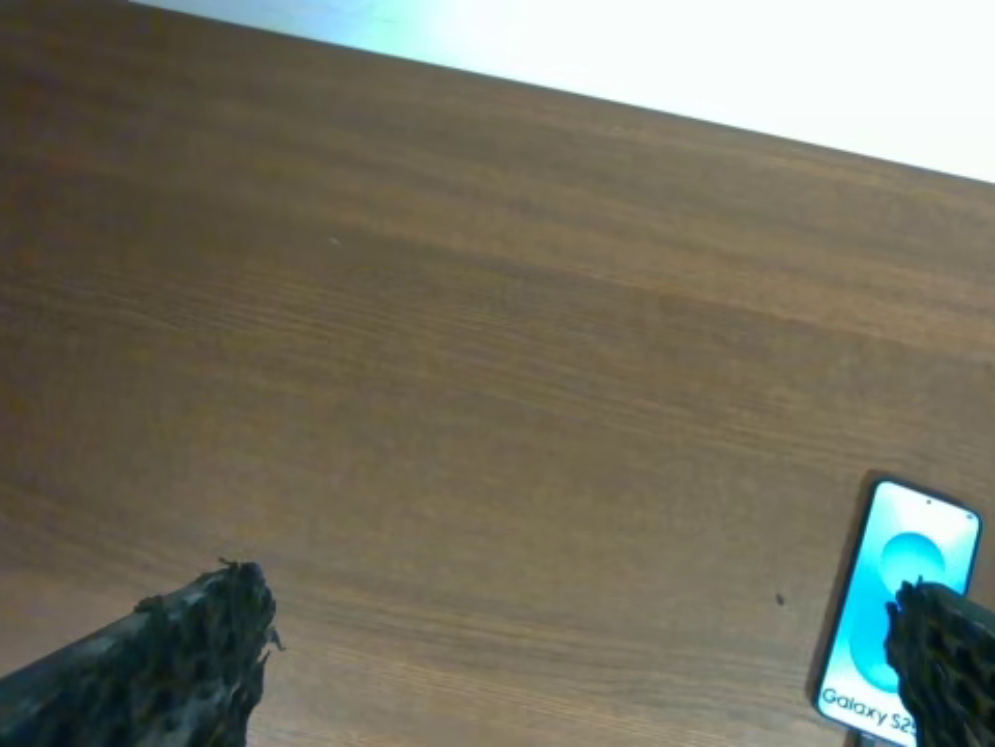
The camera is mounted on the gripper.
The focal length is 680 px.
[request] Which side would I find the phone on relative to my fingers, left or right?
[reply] right
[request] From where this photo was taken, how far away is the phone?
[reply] approx. 45.1 centimetres
